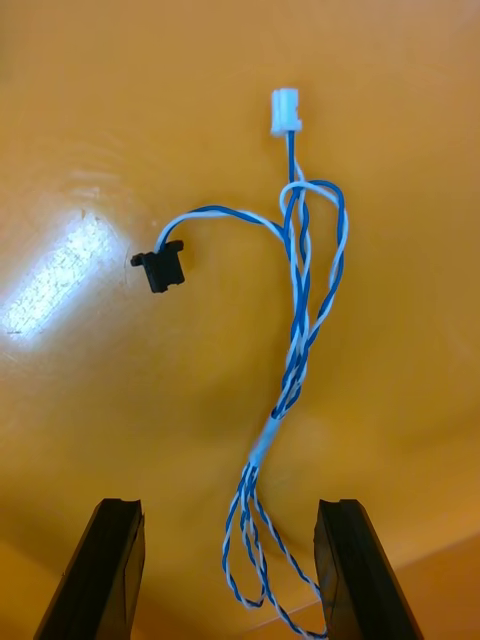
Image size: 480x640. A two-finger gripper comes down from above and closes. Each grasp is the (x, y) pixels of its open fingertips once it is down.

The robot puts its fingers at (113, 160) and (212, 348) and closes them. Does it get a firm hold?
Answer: Yes

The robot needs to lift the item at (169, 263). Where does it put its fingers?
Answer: [[133, 203], [192, 318]]

